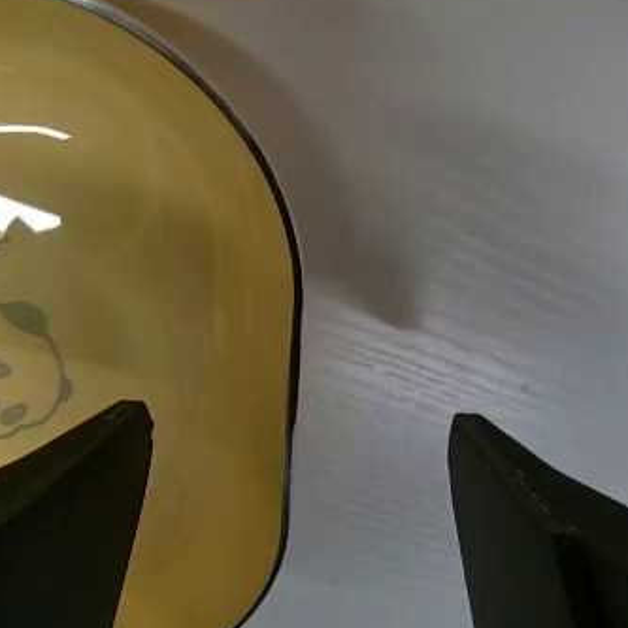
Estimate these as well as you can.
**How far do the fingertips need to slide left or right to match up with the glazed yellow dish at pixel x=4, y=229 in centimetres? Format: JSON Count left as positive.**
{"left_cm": 5.6}

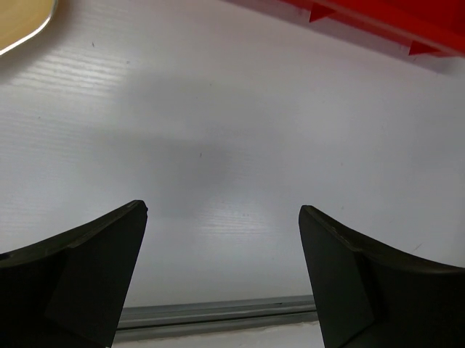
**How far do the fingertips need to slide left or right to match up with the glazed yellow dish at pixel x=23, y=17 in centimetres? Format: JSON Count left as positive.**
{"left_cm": 15.7}

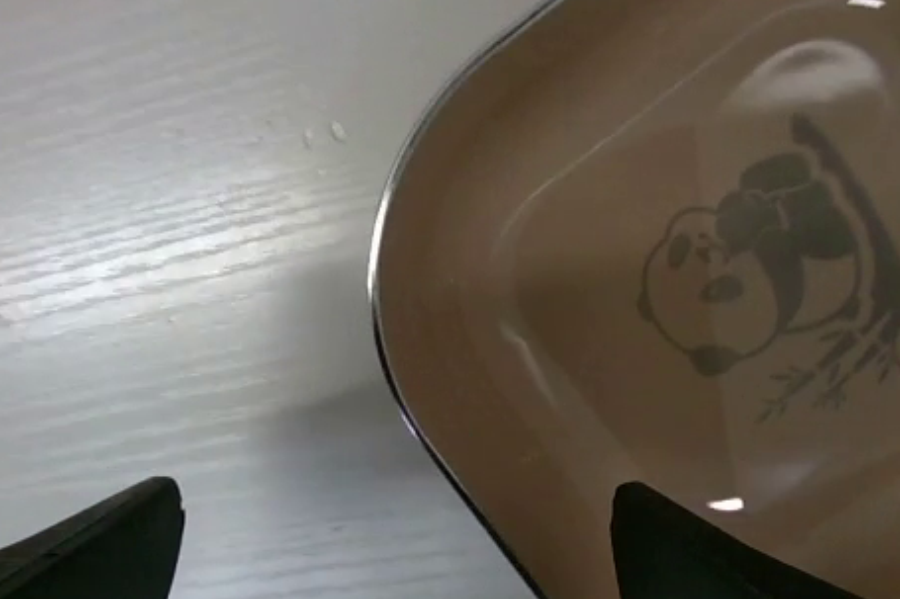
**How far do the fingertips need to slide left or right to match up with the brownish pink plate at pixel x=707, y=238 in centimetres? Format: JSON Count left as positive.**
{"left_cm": -6.5}

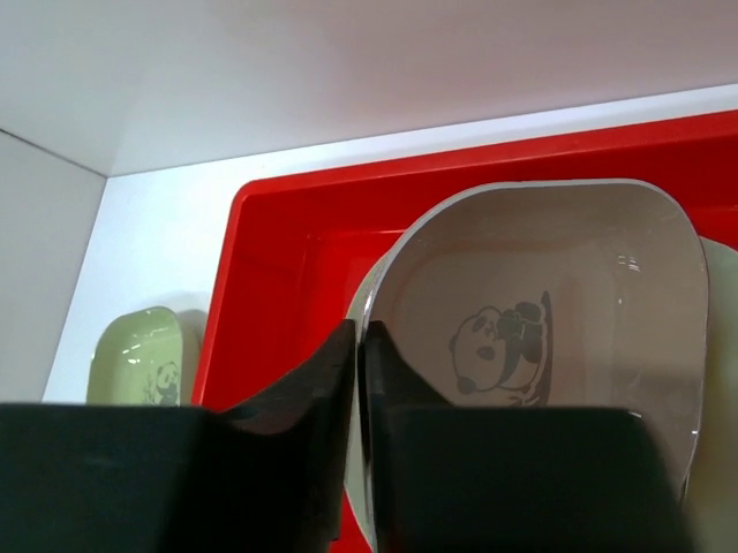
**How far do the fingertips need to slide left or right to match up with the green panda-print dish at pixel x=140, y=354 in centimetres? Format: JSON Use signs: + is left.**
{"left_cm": 24.4}

